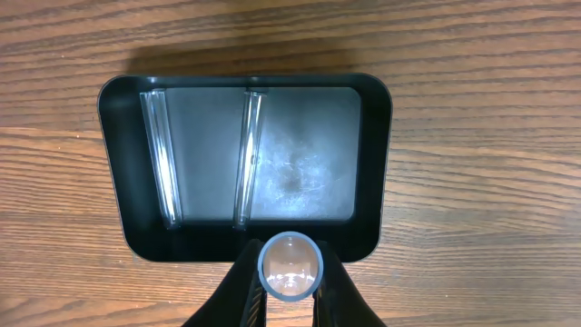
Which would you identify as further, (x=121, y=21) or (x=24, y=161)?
(x=24, y=161)

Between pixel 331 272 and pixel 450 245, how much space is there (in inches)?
8.95

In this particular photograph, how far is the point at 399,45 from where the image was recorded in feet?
0.697

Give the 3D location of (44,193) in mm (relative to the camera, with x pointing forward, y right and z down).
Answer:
(250, -208, 23)

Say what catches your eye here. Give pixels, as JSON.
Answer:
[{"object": "held tube", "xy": [290, 265]}]

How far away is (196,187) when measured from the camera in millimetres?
244

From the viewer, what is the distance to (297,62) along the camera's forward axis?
21.6cm

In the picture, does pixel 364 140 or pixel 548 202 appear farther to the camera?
pixel 548 202

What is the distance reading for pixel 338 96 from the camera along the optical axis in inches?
8.70

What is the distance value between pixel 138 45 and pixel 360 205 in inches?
8.16

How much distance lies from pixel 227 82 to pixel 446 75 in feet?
0.530

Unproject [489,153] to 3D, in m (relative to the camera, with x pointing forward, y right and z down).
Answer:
(0.235, 0.160, -0.010)

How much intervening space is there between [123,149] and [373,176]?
0.574 ft

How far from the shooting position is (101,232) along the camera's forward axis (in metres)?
0.261

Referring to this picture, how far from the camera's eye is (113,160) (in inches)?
7.71

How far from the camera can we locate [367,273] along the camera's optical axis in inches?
10.61

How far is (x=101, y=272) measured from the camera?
27.2cm
